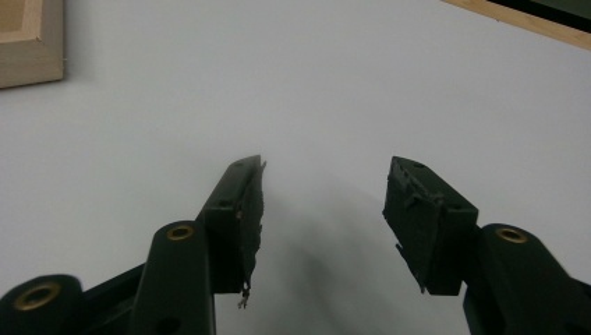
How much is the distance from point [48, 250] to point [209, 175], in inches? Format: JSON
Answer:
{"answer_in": 2.9}
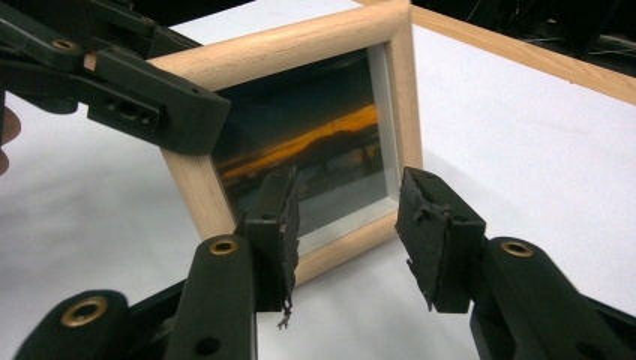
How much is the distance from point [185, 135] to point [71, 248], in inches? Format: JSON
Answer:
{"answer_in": 6.0}
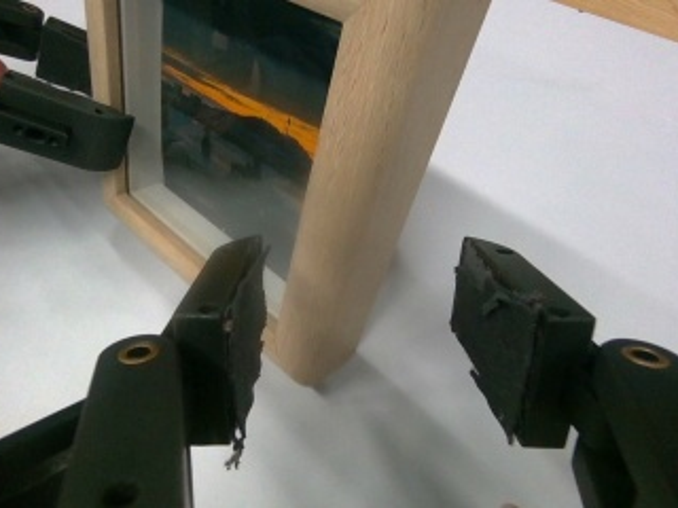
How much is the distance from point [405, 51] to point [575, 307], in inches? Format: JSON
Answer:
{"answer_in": 1.9}
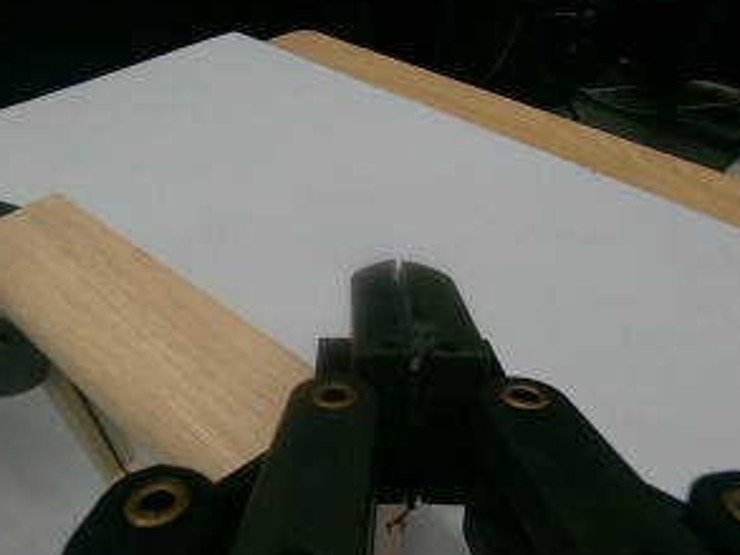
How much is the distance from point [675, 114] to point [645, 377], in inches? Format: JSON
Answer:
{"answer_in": 70.0}
